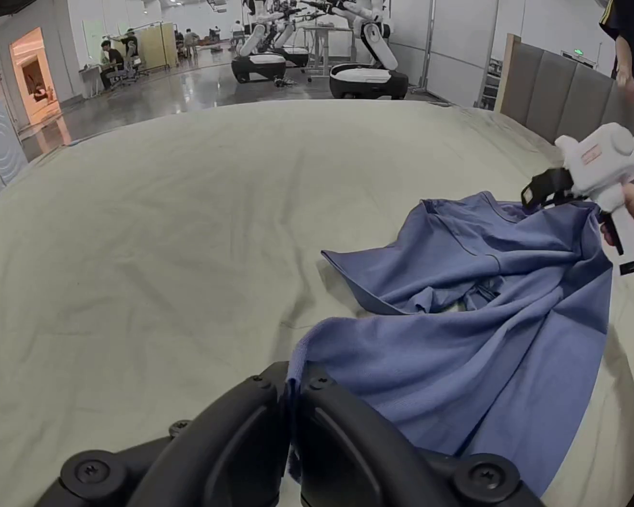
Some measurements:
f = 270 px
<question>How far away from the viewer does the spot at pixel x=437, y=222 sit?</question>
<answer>around 0.337 m</answer>
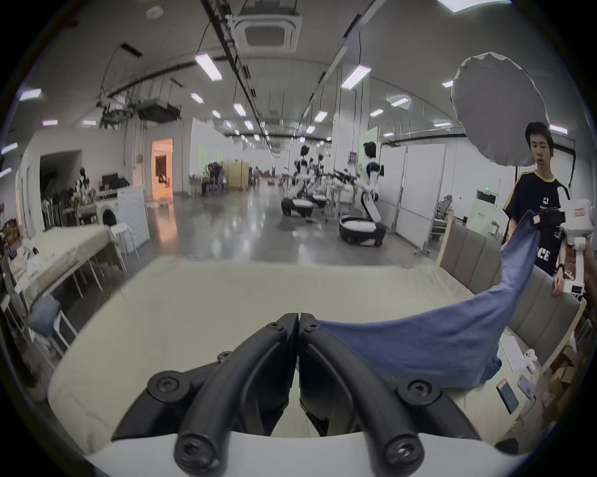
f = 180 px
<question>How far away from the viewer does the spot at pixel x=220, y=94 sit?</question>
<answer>around 5.395 m</answer>
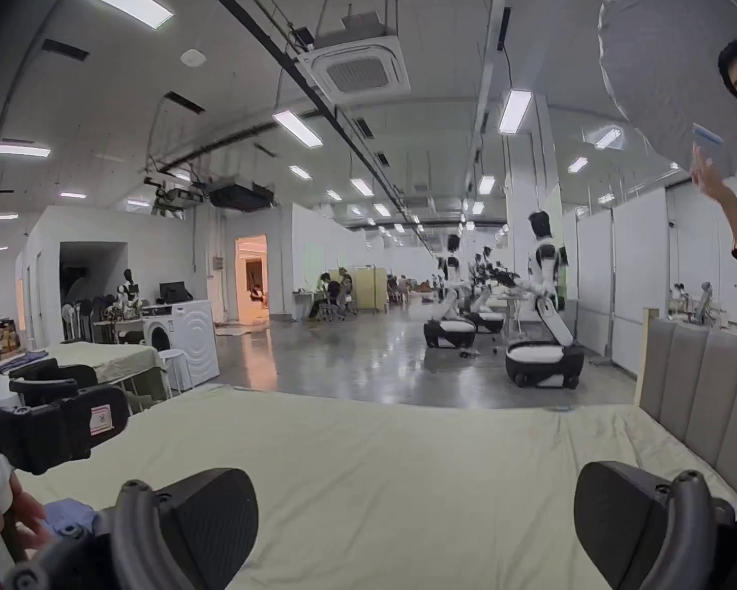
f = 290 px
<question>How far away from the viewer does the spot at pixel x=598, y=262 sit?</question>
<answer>around 2.811 m</answer>
